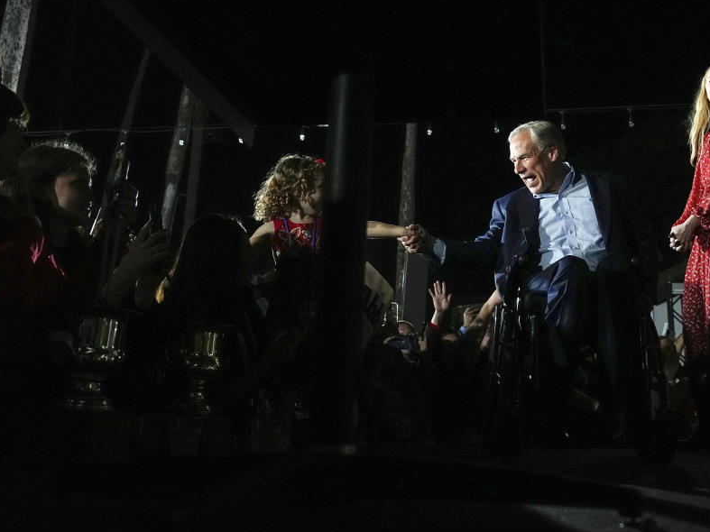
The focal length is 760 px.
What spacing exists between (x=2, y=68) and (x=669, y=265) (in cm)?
1375

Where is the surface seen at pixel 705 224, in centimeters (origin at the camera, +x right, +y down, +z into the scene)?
(154, -18, 330)

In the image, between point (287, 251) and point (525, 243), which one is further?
point (287, 251)

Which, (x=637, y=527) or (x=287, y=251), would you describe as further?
(x=287, y=251)

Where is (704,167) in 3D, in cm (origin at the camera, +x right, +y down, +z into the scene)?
(160, -45, 343)

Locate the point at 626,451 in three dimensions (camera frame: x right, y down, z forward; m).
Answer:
(1.28, 0.88, 3.57)

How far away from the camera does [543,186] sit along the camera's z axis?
9.73ft

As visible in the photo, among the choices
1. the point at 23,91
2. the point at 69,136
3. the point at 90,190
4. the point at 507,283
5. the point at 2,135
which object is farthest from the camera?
the point at 69,136

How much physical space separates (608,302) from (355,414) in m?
1.48

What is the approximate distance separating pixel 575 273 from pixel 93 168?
6.21ft

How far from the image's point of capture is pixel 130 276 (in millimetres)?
2638

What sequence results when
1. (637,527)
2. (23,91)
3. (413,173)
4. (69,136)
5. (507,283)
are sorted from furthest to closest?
1. (413,173)
2. (69,136)
3. (23,91)
4. (507,283)
5. (637,527)

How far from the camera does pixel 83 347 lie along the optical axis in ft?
6.86

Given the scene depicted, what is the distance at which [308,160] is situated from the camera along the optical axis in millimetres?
3967

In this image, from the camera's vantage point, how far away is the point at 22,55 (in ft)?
18.1

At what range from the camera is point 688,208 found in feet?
11.4

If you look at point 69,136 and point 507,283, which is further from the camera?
point 69,136

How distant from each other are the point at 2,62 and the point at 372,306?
141 inches

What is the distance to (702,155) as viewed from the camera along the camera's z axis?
11.4 feet

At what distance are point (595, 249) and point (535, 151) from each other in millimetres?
503

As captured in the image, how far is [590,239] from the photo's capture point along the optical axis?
8.97 ft

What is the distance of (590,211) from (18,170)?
1.91 meters

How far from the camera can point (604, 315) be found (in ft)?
7.89
